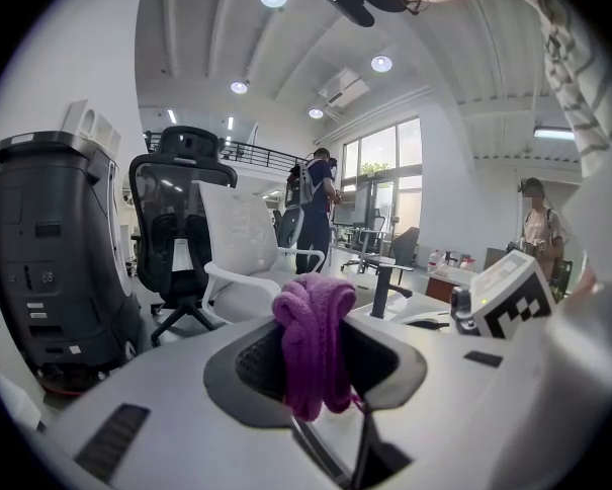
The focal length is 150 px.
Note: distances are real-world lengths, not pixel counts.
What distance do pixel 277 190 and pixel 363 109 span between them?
4.402 metres

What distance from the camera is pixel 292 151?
18.761 ft

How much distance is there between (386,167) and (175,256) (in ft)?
18.084

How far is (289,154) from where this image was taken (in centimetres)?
572.4

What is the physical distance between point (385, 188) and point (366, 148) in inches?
72.09

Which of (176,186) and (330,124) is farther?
(330,124)

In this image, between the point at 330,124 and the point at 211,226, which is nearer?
the point at 211,226

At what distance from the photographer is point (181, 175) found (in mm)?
531

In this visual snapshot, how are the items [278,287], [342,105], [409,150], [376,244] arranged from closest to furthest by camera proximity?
[278,287]
[376,244]
[409,150]
[342,105]

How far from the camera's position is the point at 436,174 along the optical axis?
287.0cm

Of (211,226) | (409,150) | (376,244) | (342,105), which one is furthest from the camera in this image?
(342,105)

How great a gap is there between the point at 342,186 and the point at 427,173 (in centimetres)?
334.3

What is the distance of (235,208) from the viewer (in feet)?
2.213

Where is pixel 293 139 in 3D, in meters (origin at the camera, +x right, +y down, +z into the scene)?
(-0.515, -4.363, 5.528)

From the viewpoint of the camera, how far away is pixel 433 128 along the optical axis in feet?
8.600

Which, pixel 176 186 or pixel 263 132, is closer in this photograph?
pixel 176 186

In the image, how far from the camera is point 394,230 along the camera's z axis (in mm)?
4024

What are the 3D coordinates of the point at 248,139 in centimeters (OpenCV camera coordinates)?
(-230.3, -417.6, 511.5)

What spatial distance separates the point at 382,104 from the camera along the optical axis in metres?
3.164

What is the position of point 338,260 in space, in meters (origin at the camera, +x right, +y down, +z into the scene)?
(0.682, 0.334, 3.179)

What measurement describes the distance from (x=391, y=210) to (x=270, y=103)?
235.74 inches

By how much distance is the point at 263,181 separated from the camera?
18.171 feet

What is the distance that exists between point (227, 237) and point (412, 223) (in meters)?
4.667
